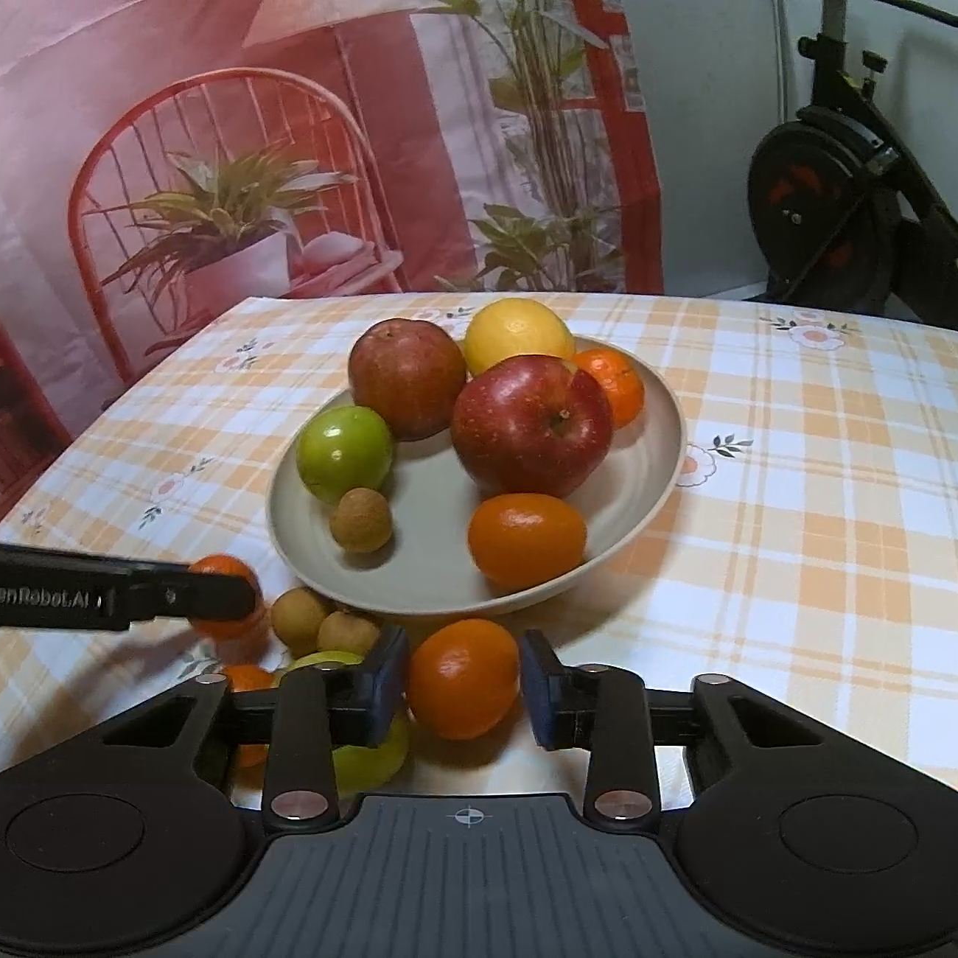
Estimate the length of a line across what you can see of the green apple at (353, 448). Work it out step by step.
Real span ≈ 4.6 cm
Edges: (298, 468), (391, 435)
Apparent span = √((391 − 298)² + (468 − 435)²) = 99 px
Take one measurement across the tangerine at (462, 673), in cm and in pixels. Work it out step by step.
Real span ≈ 3.3 cm
Edges: (460, 740), (464, 620)
Apparent span = √((464 − 460)² + (740 − 620)²) = 120 px
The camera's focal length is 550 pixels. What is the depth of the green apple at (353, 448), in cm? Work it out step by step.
Depth = focal length × real span / apparent span = 550 × 4.6 / 99 = 25.6 cm
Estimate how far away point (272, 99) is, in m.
0.505
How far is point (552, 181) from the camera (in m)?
0.737
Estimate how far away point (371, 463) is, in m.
0.247
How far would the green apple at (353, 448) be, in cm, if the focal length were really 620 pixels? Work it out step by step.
Depth = focal length × real span / apparent span = 620 × 4.6 / 99 = 28.8 cm
